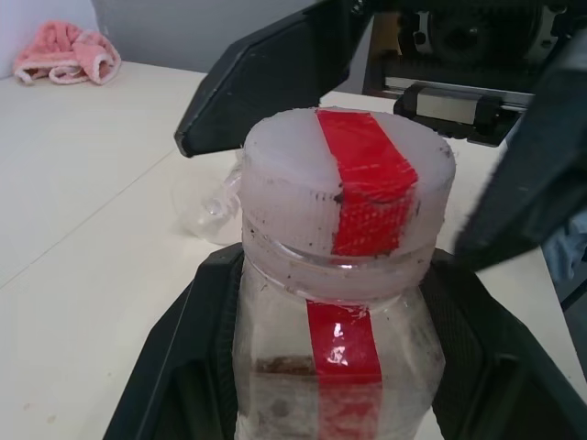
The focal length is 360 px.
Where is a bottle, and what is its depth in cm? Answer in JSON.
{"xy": [339, 359], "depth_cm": 6.1}
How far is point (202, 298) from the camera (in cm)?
6.7
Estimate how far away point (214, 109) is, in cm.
8.2
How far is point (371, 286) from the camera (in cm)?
6.2
